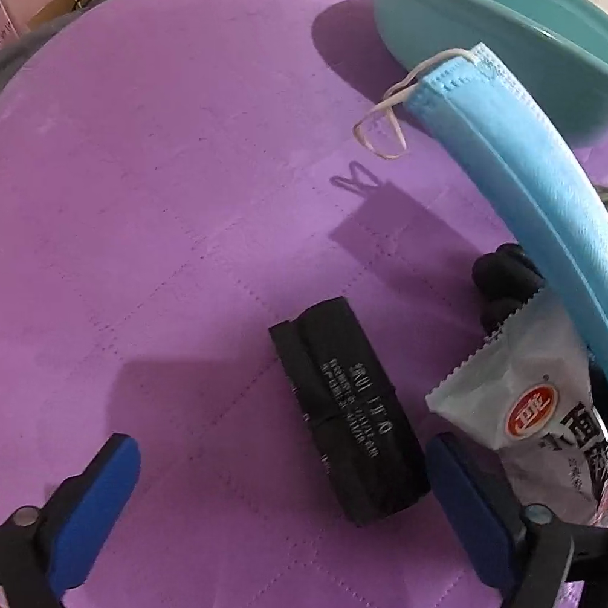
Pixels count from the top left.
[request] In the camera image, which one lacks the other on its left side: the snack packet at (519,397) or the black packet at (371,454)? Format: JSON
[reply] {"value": "the black packet"}
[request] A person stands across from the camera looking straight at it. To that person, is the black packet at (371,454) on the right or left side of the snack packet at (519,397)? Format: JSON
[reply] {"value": "right"}
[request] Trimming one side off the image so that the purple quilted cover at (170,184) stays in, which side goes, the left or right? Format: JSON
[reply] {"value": "right"}
